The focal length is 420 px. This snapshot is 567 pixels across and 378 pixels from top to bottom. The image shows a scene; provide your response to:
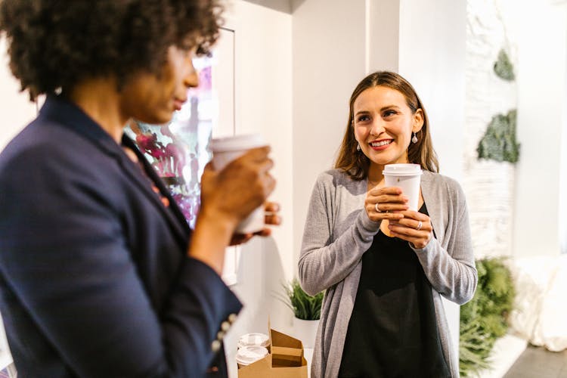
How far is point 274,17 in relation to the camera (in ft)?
7.24

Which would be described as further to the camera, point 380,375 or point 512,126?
point 512,126

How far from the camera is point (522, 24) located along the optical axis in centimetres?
369

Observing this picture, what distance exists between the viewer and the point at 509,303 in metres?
3.38

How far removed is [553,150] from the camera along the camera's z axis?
11.8ft

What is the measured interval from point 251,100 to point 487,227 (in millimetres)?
2459

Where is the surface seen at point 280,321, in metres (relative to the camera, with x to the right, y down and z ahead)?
(-0.01, 0.73, 2.32)

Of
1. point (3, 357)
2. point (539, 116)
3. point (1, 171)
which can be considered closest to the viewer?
point (1, 171)

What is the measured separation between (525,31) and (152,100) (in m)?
4.10

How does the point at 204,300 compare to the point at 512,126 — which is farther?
the point at 512,126

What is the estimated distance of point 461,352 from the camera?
2.73m

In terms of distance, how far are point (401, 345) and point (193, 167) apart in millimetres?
1100

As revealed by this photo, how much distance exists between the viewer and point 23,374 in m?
0.55

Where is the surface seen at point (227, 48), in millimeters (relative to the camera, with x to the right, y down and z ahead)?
(-259, -654, 1974)

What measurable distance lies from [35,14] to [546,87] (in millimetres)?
4073

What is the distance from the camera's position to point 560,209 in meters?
3.64

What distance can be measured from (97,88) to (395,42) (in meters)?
1.67

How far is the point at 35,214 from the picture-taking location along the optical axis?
444 millimetres

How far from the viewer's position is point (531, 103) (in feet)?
12.2

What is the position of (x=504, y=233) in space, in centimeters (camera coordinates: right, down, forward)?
(196, 39, 376)

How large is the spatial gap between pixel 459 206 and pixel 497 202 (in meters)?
2.54

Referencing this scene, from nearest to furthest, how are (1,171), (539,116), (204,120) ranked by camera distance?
(1,171)
(204,120)
(539,116)

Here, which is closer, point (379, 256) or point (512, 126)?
point (379, 256)
